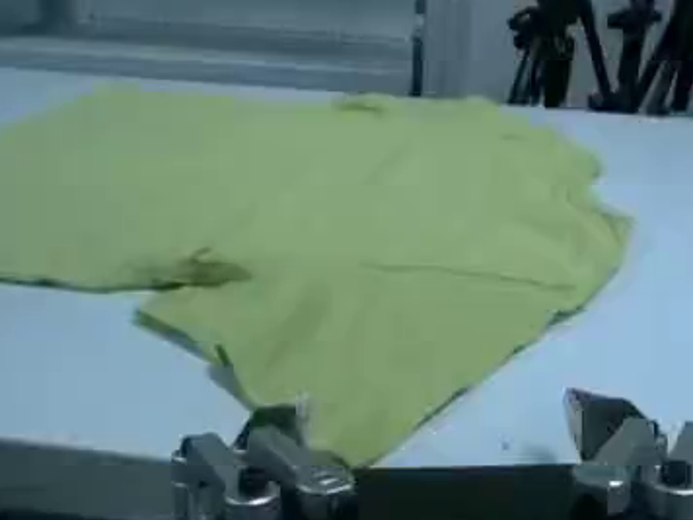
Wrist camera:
the surface at <222, 359> camera distance = 286mm
farther from viewpoint the surface at <2, 207> vs the surface at <28, 355> = the surface at <2, 207>
lens-to-surface at <458, 425> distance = 246mm
the surface at <90, 172> depth (from camera) = 504mm
camera-to-surface at <493, 236> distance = 395mm
camera depth of the surface at <345, 71> = 1182mm
est. distance the surface at <493, 236> to the surface at <90, 172> = 303mm
